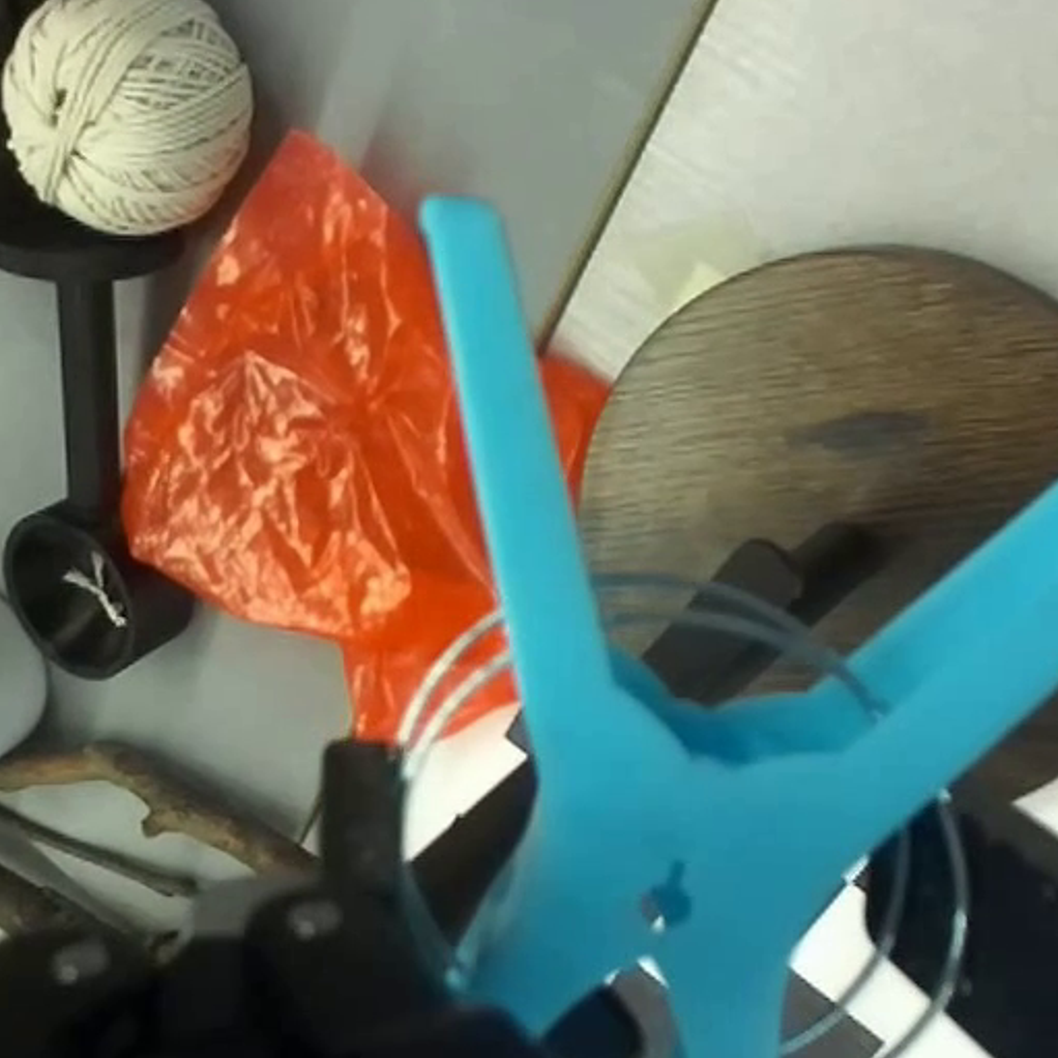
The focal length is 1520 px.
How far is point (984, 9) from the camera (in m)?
0.40
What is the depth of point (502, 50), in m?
0.47
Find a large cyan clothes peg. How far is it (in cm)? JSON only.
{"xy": [707, 816], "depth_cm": 15.5}
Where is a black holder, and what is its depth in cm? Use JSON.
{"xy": [87, 386], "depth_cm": 55.8}
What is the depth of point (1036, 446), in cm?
40.7
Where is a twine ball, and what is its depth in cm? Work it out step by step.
Pixel: (127, 104)
Edge pixels: (1, 108), (253, 108)
Size in the image = 253 − 1 = 252 px
Actual size ≈ 8.3 cm
Distance = focal length × actual size / size in the image = 1520 × 8.3 / 252 = 50.1 cm
